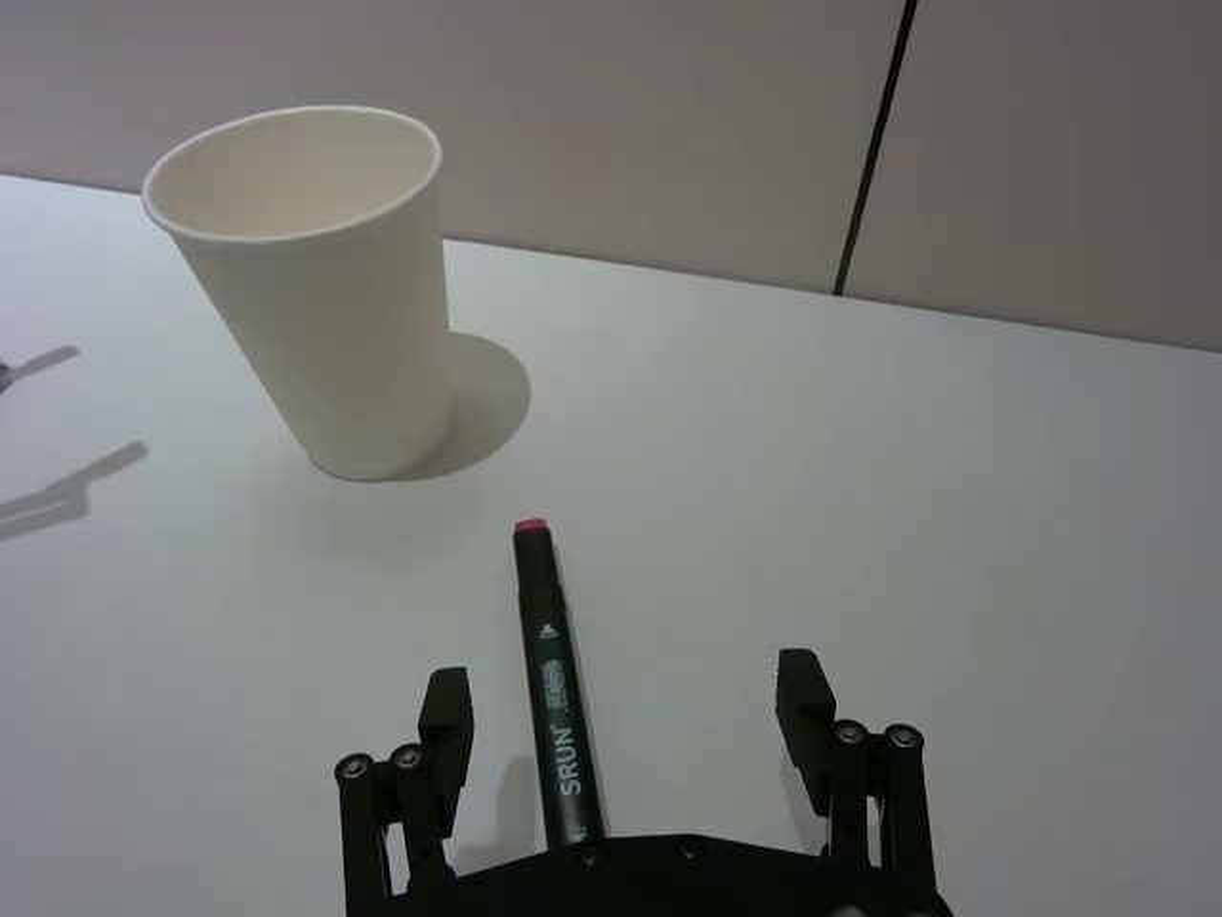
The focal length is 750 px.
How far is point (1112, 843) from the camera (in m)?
0.20
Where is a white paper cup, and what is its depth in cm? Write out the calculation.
Location: (302, 211)
Edges: (289, 110), (304, 450)
Size in the image = sqrt((304 - 289)**2 + (450 - 110)**2) = 340 px
True size ~ 12.0 cm
Depth = focal length * true size / size in the image = 750 * 12.0 / 340 = 26.5 cm
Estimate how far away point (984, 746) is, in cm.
22.1
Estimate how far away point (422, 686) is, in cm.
23.6
